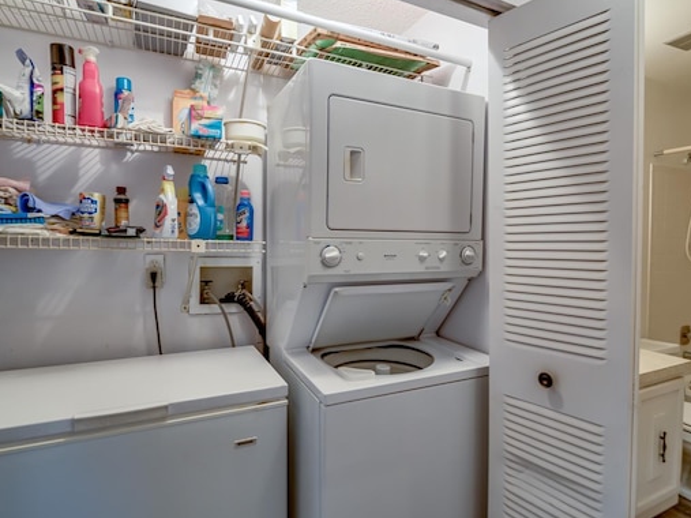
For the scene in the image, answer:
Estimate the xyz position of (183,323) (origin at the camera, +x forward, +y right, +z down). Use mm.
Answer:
(2227, -876, 352)

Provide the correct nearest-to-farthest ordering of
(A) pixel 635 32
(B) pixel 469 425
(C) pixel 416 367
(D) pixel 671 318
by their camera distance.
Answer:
(A) pixel 635 32
(B) pixel 469 425
(C) pixel 416 367
(D) pixel 671 318

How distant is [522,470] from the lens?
1.55 meters

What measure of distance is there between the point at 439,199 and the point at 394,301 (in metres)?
0.52

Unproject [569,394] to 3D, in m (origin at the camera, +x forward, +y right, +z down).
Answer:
(1.37, 0.80, 0.48)

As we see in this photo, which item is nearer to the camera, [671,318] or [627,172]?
[627,172]

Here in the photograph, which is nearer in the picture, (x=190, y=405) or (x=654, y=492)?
(x=190, y=405)

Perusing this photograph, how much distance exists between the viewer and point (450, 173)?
1804 millimetres

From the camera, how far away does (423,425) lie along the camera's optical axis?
5.34ft

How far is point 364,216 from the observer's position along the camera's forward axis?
5.39ft

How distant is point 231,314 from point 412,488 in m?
1.32

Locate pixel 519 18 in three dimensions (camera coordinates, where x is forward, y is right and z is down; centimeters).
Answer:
(148, 67, -93)

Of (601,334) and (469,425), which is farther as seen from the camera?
(469,425)

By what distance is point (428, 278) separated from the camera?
187 centimetres

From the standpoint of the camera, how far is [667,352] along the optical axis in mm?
2935

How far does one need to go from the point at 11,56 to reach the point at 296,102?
134 cm

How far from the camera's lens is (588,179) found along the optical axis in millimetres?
1289

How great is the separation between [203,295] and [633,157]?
2056 millimetres

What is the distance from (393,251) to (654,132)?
319cm

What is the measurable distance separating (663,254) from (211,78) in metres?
3.93

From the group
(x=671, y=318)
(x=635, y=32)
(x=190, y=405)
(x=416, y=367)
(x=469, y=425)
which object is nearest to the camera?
(x=635, y=32)

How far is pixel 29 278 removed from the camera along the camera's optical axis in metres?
1.96

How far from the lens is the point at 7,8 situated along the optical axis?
1768mm
